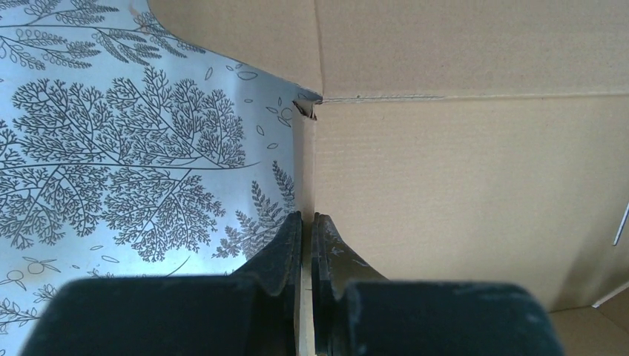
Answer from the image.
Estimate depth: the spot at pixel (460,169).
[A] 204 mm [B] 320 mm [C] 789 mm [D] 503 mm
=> [A]
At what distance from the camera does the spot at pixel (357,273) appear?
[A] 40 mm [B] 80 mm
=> [B]
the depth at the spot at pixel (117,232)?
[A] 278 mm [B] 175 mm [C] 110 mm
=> [B]
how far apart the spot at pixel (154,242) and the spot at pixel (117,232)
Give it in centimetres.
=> 2.0 cm
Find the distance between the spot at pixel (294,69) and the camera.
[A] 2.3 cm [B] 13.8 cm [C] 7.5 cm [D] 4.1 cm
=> [B]
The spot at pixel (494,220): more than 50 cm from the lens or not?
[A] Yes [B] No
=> [B]
